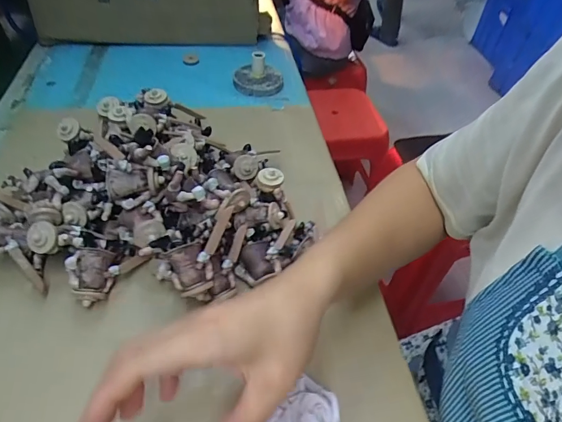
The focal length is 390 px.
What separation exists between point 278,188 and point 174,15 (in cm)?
44.1

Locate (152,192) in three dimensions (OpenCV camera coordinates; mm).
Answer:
(-117, -17, 358)

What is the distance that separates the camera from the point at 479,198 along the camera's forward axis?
30.6 centimetres

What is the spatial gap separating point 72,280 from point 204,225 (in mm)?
120

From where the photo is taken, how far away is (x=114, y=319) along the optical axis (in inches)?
13.14

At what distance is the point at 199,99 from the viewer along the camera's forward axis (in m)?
0.664

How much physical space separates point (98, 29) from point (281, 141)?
1.440 ft

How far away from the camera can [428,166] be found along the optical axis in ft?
1.180

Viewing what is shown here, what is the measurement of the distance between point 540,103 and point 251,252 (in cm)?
25.2

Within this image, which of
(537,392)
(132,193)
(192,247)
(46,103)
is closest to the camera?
(537,392)

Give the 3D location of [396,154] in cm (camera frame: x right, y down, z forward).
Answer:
(29.8, -14.5, 100.6)

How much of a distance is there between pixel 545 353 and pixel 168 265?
0.263 meters

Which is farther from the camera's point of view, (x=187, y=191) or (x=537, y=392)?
(x=187, y=191)

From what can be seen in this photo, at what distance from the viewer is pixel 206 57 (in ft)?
2.323

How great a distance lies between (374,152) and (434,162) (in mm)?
937

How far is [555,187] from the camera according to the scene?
0.223m

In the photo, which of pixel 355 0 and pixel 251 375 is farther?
pixel 355 0

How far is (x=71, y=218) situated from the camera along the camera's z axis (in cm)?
37.2

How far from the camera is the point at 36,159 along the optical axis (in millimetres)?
459

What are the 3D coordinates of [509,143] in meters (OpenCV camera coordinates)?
(0.157, -0.046, 0.269)

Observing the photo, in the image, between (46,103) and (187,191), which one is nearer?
(187,191)

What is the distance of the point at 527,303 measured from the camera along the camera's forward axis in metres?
0.225

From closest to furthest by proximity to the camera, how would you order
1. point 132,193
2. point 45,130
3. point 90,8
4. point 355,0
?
1. point 132,193
2. point 45,130
3. point 90,8
4. point 355,0
